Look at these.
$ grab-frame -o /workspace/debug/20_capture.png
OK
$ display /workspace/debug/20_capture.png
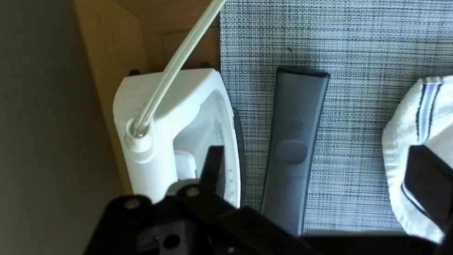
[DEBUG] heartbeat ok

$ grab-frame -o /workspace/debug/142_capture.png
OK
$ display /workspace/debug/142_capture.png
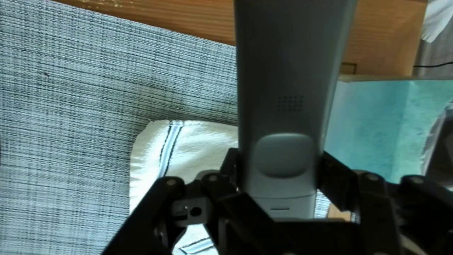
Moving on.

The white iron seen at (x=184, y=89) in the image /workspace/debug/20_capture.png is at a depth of 284 mm.
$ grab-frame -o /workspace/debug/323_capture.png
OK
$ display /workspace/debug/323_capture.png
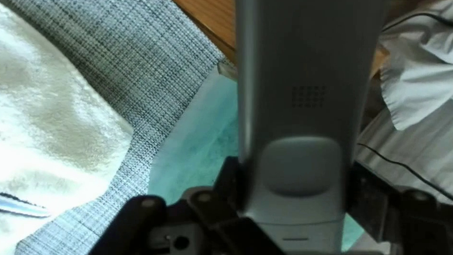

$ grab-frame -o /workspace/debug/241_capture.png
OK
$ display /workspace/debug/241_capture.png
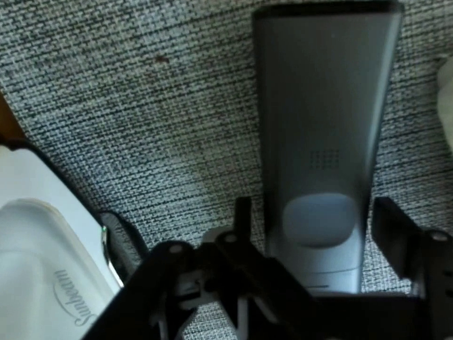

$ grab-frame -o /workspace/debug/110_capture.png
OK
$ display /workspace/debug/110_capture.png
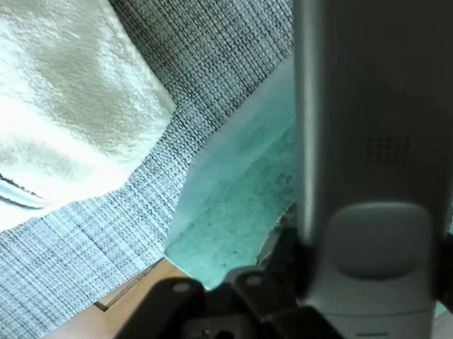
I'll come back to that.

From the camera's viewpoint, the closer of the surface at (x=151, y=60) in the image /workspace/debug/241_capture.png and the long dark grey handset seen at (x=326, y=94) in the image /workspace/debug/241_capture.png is the long dark grey handset seen at (x=326, y=94) in the image /workspace/debug/241_capture.png.
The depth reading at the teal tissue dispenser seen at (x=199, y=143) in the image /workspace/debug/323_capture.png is 210 mm.
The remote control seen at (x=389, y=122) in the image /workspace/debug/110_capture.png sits 116 mm from the camera.
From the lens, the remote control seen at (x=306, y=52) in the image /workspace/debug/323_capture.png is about 117 mm away.
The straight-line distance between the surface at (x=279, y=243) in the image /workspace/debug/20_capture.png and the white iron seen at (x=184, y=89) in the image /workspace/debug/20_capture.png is 214 mm.
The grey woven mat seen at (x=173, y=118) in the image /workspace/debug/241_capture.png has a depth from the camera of 159 mm.
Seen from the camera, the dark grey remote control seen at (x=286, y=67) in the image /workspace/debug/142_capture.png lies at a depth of 121 mm.
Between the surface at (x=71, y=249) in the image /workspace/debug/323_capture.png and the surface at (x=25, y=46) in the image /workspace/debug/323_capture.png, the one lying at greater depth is the surface at (x=71, y=249) in the image /workspace/debug/323_capture.png.
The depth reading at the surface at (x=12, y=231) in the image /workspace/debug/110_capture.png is 335 mm.
